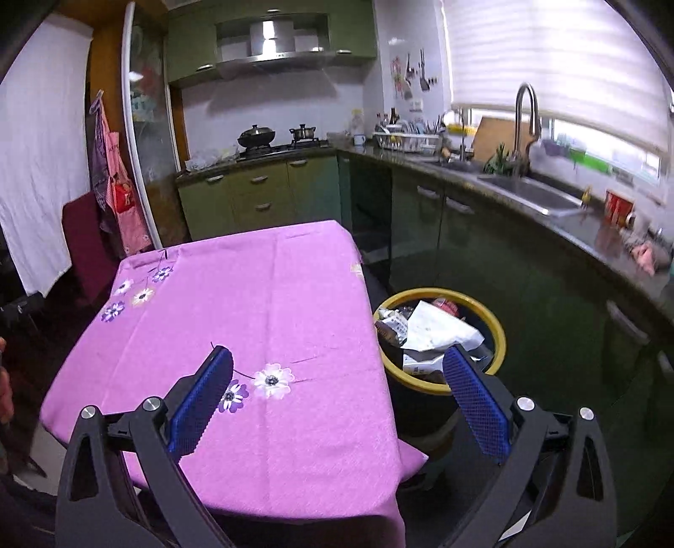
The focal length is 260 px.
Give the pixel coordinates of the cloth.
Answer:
(274,295)

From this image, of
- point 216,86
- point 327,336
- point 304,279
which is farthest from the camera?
point 216,86

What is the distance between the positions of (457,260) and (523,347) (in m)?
0.38

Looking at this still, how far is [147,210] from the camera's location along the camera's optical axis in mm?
1182

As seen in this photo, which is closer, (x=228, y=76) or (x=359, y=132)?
(x=228, y=76)

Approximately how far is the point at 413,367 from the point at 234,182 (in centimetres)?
189.0

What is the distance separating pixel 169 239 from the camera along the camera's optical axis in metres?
1.50

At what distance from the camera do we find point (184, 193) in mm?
1700

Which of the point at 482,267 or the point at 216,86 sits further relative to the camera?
the point at 216,86

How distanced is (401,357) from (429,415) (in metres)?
0.19

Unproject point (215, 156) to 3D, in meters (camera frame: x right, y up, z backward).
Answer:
(-1.032, 1.057, -1.900)

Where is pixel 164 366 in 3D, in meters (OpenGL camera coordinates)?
(-0.248, -0.127, -0.303)

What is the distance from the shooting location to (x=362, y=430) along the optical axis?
0.757 feet

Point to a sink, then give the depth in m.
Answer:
(531,194), 0.672 m

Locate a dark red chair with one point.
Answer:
(84,240)

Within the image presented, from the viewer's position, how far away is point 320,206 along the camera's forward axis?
206.6 centimetres

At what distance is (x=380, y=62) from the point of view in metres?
1.61

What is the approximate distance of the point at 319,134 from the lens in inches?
87.49

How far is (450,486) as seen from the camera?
622 mm

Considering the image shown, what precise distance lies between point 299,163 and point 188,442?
6.630 ft
